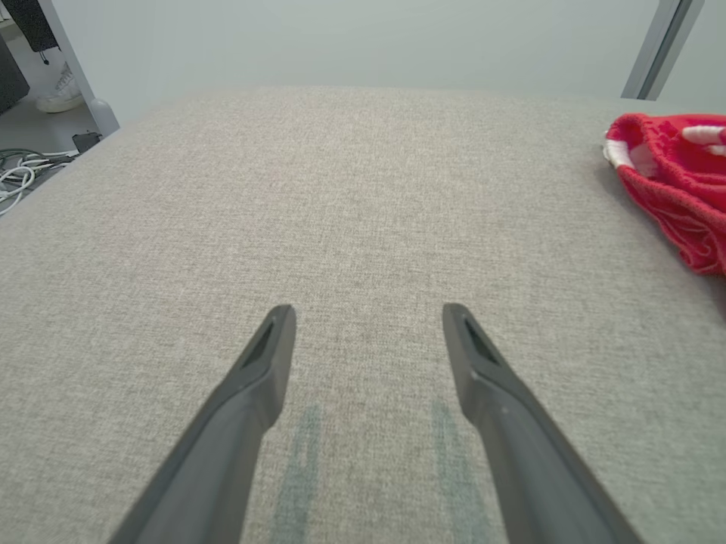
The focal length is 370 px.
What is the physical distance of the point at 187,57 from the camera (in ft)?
2.184

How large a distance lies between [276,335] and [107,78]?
2.859 feet

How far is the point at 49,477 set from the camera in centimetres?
12.6

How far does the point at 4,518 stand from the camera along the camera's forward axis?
0.387 feet

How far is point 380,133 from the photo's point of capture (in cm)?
28.6

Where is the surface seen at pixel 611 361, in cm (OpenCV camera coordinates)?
(9.8, 3.5, 13.9)

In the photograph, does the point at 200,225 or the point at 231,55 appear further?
the point at 231,55

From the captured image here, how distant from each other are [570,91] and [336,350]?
26.23 inches

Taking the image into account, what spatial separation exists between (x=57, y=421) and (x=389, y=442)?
12.8 cm

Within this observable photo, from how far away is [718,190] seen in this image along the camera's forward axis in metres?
0.154

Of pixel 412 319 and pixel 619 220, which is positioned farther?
pixel 619 220

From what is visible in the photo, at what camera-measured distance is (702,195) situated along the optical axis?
0.530ft

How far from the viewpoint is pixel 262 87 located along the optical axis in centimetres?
40.6

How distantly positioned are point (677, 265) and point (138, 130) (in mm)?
413

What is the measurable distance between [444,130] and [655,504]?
10.15 inches

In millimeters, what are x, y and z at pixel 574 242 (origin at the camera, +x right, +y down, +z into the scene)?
(109, -15, 186)

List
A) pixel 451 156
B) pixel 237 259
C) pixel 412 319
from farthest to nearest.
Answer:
pixel 451 156 → pixel 237 259 → pixel 412 319

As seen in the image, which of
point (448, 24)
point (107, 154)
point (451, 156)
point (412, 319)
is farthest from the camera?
point (448, 24)

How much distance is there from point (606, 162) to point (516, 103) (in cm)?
12.6

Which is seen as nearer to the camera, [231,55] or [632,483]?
[632,483]

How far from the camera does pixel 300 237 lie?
200 millimetres

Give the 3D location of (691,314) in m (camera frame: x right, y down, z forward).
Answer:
(0.143, 0.018, 0.151)

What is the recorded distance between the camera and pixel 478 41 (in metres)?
0.582
